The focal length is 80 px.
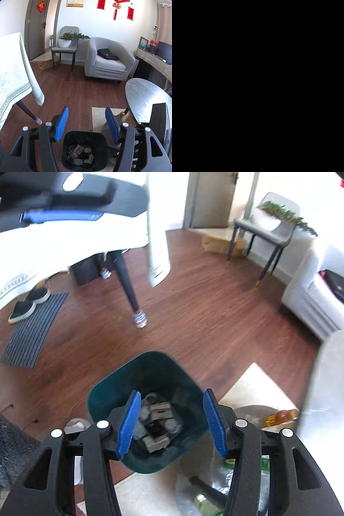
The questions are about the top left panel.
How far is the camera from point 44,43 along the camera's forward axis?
7.132ft

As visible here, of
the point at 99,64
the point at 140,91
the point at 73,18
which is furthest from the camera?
the point at 73,18

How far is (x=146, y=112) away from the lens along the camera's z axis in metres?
0.222

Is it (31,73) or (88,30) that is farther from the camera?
(88,30)

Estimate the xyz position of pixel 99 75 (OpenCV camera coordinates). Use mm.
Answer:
(194, -155, 1152)

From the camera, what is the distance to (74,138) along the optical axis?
17.40 inches

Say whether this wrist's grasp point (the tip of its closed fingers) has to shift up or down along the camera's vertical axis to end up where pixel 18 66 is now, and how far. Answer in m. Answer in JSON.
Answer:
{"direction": "up", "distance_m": 0.117}

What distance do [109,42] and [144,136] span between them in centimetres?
158.3

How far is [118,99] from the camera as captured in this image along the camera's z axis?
101.9cm

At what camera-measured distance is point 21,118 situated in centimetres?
58.2

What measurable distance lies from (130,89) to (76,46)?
1.266m

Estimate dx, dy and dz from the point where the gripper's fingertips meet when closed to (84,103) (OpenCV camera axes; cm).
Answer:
(-1.4, 15.7, 77.6)

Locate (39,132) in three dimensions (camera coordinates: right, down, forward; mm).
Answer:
(-50, 49, 66)

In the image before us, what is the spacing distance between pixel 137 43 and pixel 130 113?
180.2 centimetres

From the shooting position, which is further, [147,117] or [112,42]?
[112,42]

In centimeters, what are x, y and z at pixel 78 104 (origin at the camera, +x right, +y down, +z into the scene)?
(-8.4, 20.4, 87.8)

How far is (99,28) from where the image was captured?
1.256 metres

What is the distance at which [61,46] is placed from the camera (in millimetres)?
1170

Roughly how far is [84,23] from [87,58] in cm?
81.1

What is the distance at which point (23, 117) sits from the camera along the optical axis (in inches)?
23.56

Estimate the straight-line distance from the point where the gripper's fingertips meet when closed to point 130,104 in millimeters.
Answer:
197

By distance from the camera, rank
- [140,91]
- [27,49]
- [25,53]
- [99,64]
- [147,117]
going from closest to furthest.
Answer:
1. [147,117]
2. [25,53]
3. [140,91]
4. [99,64]
5. [27,49]

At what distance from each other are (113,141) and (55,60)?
1.646 m

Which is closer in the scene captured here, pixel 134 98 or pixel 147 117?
pixel 147 117

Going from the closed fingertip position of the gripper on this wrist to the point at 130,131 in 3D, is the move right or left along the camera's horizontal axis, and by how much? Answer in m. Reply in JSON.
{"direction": "right", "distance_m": 0.047}

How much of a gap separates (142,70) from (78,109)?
1.530 meters

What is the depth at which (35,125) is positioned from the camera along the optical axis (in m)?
0.579
